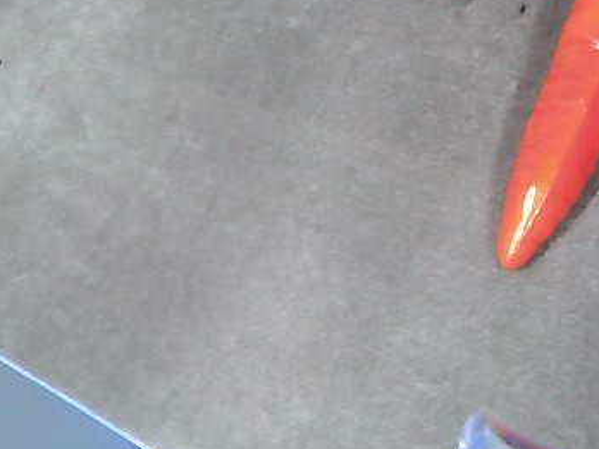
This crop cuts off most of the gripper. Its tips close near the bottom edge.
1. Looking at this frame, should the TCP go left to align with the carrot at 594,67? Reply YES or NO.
NO.
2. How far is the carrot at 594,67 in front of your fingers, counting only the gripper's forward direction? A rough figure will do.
19 centimeters more.
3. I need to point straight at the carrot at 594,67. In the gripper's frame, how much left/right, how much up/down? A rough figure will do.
It's 15 centimeters to the right and 4 centimeters up in the gripper's frame.
